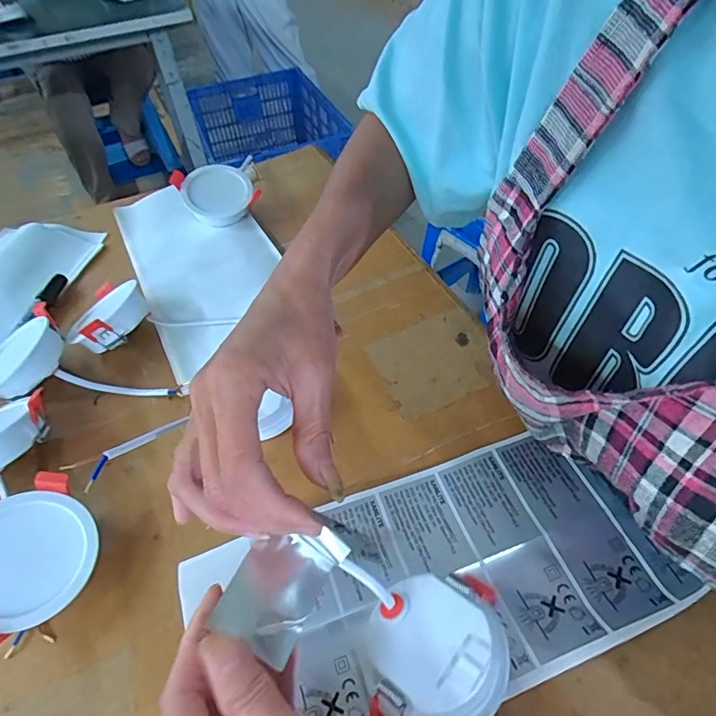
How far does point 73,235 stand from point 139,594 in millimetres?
408

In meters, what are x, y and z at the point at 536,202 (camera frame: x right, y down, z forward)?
(0.079, -0.069, 0.214)

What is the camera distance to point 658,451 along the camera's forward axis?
191mm

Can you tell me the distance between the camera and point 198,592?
28.2 centimetres

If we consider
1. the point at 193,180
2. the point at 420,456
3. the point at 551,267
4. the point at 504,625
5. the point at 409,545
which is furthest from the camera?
the point at 193,180

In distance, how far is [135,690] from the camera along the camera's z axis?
0.25 m

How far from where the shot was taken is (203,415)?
21.5 centimetres

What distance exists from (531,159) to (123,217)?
47.8cm

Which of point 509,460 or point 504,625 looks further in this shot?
point 509,460

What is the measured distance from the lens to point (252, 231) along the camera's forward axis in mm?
506

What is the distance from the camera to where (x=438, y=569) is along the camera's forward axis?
11.04 inches

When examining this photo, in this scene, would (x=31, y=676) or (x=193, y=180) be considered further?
(x=193, y=180)

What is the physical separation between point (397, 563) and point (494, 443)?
0.339 ft

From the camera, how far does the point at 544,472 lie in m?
0.31

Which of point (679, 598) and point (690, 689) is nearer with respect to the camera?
point (690, 689)

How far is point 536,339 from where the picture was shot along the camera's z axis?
0.782ft

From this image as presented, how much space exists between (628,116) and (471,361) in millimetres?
221

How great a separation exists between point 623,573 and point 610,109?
23.9 cm

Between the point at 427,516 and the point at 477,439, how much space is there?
0.222 feet

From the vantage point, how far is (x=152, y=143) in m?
2.07

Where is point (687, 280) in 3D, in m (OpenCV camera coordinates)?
(0.121, -0.028, 0.175)

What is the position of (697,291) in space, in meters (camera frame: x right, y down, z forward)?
(0.123, -0.024, 0.173)

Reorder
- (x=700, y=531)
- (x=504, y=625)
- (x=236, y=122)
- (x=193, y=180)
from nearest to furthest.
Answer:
(x=700, y=531)
(x=504, y=625)
(x=193, y=180)
(x=236, y=122)
